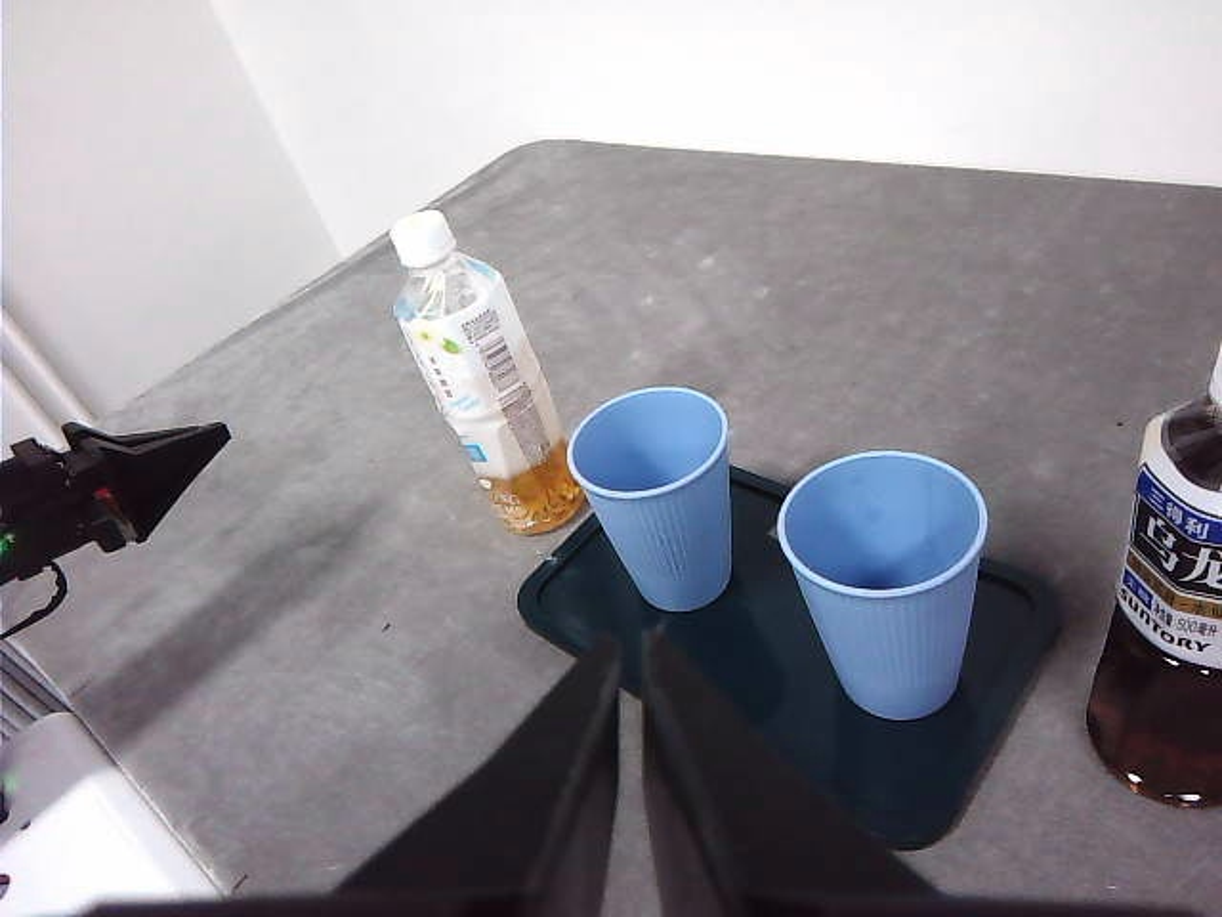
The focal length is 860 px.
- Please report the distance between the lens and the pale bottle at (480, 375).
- about 46.7 centimeters
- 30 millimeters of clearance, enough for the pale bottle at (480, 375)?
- no
